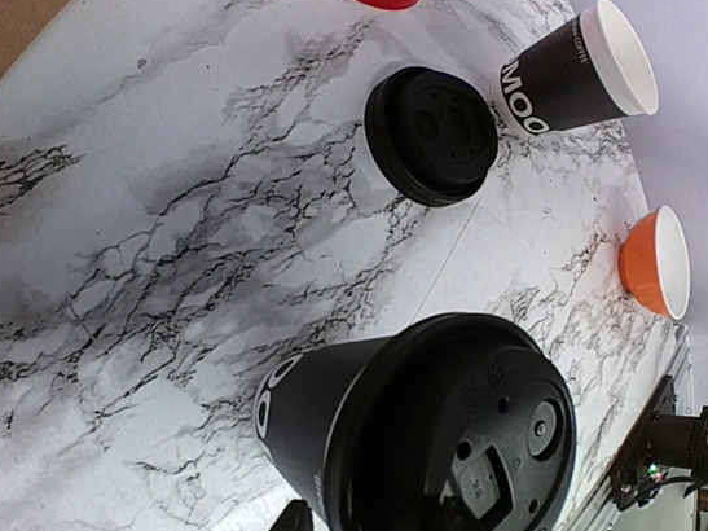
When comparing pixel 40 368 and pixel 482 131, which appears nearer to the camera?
pixel 40 368

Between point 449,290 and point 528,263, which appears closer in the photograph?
point 449,290

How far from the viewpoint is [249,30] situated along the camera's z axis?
21.2 centimetres

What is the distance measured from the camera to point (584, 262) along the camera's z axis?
0.36m

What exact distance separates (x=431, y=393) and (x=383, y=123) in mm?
174

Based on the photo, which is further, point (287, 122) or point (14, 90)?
point (287, 122)

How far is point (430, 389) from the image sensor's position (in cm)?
9.5

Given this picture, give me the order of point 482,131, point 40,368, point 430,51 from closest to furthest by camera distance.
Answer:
point 40,368 < point 482,131 < point 430,51

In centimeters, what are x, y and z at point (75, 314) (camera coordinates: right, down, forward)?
(-11.5, 1.8, 15.5)

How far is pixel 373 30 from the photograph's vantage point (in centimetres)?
25.8

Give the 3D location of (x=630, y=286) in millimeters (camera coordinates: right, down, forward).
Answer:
(280, 19, 382)

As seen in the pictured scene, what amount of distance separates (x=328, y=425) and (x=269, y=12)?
222mm

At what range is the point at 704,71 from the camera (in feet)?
1.29

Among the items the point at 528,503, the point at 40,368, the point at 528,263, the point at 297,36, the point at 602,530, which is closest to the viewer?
the point at 528,503

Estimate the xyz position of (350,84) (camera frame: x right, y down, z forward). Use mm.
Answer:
(-3, -106, 242)

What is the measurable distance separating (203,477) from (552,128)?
1.042ft

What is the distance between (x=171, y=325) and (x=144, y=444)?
0.05 m

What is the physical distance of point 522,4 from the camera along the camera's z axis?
1.221ft

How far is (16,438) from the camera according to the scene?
132 mm

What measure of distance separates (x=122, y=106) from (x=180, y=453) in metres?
0.16

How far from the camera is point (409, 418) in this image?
0.304ft

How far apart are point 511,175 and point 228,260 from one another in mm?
221

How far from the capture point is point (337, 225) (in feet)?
0.74
